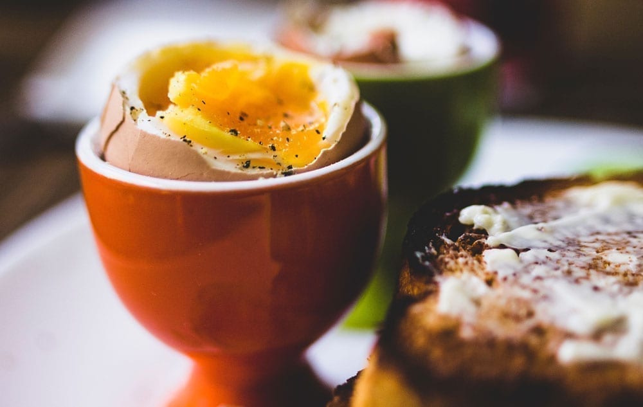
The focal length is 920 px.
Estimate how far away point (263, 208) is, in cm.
13.7
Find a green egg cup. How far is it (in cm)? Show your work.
Location: (421, 150)
Opposite edges: (362, 325), (478, 24)
Apparent size = √((478 − 362)² + (325 − 24)²) = 323 px
True size ≈ 6.6 cm
Distance from the camera = focal length × true size / apparent size = 920 × 6.6 / 323 = 18.8 cm
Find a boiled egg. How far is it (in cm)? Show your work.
Location: (230, 113)
Opposite edges: (103, 115), (359, 111)
Apparent size = √((359 − 103)² + (115 − 111)²) = 256 px
True size ≈ 4.1 cm
Distance from the camera = focal length × true size / apparent size = 920 × 4.1 / 256 = 14.7 cm
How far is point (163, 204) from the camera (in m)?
0.14
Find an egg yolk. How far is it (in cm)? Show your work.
Location: (250, 111)
Opposite edges: (168, 96), (325, 124)
Apparent size = √((325 − 168)² + (124 − 96)²) = 159 px
True size ≈ 2.5 cm
Distance from the camera = focal length × true size / apparent size = 920 × 2.5 / 159 = 14.5 cm
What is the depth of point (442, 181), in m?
0.19
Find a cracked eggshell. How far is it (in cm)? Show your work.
Location: (187, 158)
Opposite edges: (100, 139), (364, 135)
Apparent size = √((364 − 100)² + (139 − 135)²) = 264 px
True size ≈ 4.1 cm
Distance from the camera = focal length × true size / apparent size = 920 × 4.1 / 264 = 14.3 cm
